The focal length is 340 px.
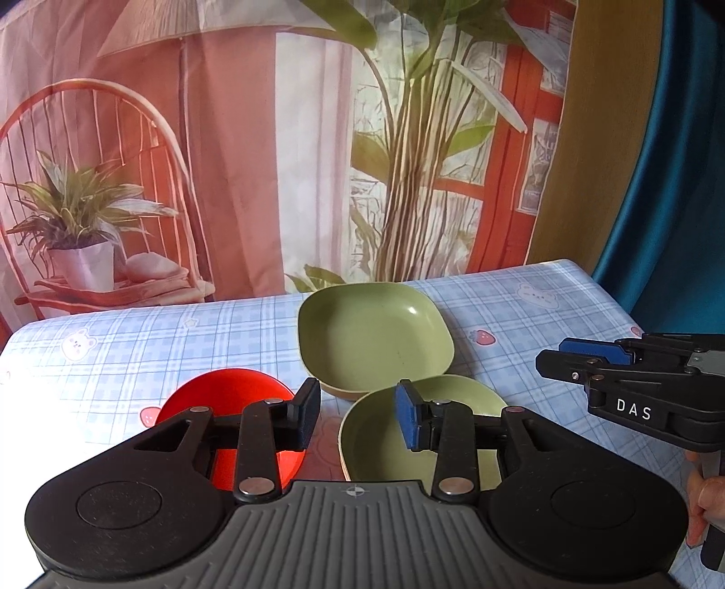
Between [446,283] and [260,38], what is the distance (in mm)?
367

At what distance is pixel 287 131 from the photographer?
338mm

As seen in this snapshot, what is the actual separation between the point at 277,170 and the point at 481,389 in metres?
0.31

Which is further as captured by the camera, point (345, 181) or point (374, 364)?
point (345, 181)

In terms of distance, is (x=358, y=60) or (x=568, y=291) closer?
(x=358, y=60)

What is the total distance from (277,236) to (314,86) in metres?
0.20

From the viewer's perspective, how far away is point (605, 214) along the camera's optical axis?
0.47m

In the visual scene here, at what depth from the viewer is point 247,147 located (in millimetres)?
342

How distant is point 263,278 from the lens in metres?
0.47

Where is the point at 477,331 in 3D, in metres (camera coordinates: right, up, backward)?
(0.134, -0.031, -0.357)

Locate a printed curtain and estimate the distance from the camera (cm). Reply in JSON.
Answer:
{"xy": [227, 136], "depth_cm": 32.8}

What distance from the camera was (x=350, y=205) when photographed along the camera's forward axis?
412mm

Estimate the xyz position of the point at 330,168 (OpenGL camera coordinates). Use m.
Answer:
(-0.028, 0.158, -0.377)

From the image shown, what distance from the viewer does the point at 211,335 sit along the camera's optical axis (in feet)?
1.10

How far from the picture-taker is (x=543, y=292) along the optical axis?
0.42 metres

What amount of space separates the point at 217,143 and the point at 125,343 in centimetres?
24.5

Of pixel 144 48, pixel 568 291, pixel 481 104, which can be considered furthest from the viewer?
pixel 568 291

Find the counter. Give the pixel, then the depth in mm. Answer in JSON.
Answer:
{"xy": [521, 308], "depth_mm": 395}

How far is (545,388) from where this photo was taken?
0.977 feet
